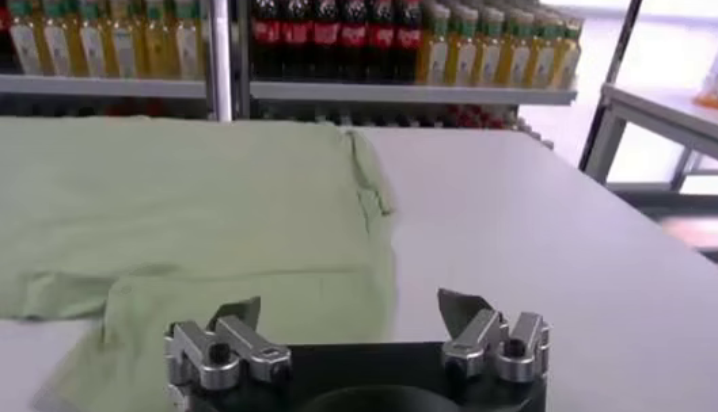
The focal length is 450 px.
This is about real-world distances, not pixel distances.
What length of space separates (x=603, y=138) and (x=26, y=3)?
1422 mm

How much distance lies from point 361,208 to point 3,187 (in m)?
0.35

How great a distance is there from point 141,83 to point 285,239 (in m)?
0.88

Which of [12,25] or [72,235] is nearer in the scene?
[72,235]

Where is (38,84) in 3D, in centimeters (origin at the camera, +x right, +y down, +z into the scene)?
(-76.3, -28.9, 101.7)

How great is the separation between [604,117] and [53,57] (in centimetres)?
135.8

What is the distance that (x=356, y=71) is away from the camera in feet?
3.81

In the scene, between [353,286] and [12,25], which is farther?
[12,25]

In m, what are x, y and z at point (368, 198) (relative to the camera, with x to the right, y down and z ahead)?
(0.009, -0.008, 0.462)

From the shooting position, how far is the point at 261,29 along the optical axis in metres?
1.07

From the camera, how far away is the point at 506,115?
4.783ft

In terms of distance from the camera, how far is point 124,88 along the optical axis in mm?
1054

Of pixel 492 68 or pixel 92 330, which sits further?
pixel 492 68

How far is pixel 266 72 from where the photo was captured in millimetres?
1129

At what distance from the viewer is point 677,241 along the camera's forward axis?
428 mm

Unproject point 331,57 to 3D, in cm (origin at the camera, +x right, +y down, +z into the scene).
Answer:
(-7.1, -38.2, 113.8)

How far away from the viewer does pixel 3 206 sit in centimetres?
38.2

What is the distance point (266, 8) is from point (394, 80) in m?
0.37

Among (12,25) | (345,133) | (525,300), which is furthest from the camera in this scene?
(12,25)

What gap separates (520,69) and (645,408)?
1116 mm

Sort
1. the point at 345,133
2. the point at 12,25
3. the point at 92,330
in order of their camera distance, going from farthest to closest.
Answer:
the point at 12,25, the point at 345,133, the point at 92,330

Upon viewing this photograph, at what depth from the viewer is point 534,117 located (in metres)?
1.89

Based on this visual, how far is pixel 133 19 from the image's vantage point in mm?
1033
